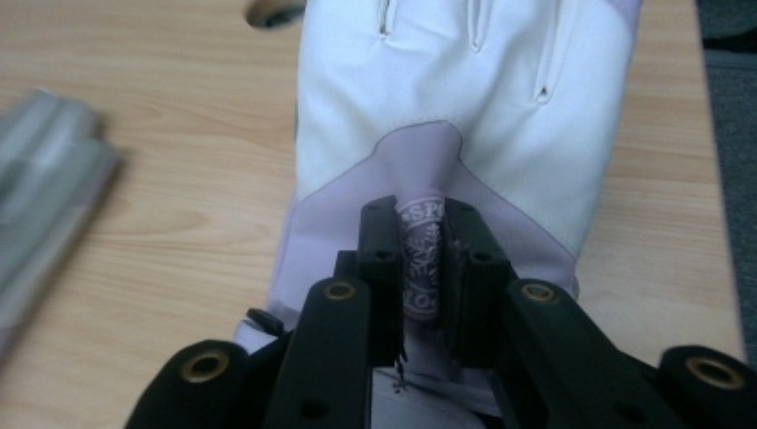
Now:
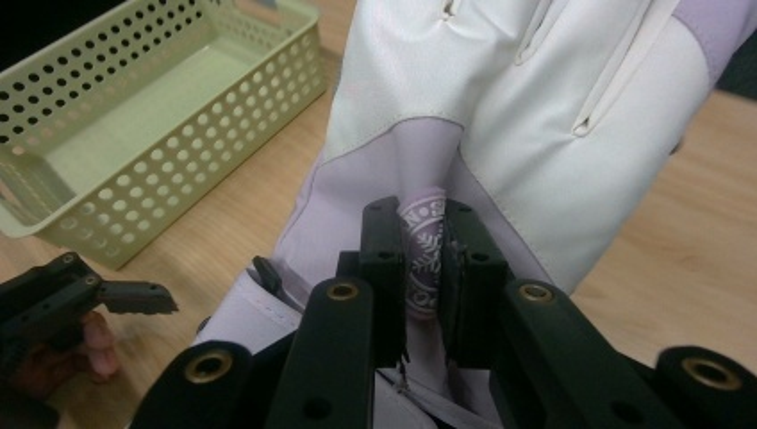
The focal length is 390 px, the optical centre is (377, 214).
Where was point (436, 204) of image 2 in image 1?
moved
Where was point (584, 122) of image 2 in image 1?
moved
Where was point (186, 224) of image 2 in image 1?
out of view
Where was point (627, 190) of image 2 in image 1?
moved
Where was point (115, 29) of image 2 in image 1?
out of view
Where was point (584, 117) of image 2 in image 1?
moved
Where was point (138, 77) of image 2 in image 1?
out of view
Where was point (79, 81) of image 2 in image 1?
out of view
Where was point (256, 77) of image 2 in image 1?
out of view
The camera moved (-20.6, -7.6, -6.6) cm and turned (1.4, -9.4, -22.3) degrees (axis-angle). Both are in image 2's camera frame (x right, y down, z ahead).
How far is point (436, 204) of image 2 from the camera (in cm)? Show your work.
Same point in image 1: it moved, so can't triangulate
Estimated depth ≈ 10.1 cm
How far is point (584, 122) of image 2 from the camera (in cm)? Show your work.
Same point in image 1: it moved, so can't triangulate
Estimated depth ≈ 11.2 cm
